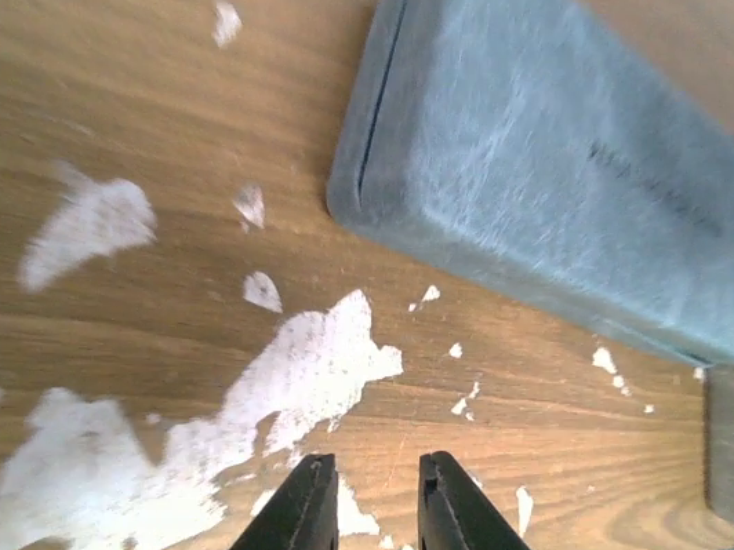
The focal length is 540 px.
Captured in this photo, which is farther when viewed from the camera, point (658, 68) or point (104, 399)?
point (658, 68)

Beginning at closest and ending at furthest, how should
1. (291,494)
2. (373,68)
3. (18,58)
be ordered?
(291,494) → (18,58) → (373,68)

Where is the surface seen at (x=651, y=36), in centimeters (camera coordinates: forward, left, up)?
(20.3, -10.7, 8.9)

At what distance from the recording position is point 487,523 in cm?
6.5

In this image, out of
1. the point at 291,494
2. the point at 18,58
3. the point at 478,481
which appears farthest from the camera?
the point at 478,481

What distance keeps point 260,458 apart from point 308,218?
5.5cm

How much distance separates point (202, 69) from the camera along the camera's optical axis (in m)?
0.114

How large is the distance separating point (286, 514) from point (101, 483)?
0.053 metres

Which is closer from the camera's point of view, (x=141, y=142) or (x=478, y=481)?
(x=141, y=142)

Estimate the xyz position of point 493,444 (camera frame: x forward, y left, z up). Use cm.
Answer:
(15.7, -3.7, -5.0)

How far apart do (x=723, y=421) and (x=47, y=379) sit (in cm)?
23.8

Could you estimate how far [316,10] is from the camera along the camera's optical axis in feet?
0.422

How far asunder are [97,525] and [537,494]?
12.6cm

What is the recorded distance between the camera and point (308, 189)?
127mm

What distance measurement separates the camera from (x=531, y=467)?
165 millimetres

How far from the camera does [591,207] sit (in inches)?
5.00

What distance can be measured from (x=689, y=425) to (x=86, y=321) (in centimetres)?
22.2

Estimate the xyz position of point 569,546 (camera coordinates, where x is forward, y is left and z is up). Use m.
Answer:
(0.175, -0.067, -0.090)

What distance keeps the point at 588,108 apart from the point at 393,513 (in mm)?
111

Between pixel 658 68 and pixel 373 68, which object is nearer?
pixel 373 68

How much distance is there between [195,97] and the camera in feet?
0.373

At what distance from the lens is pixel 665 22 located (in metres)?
0.207

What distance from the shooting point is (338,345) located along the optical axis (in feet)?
0.427
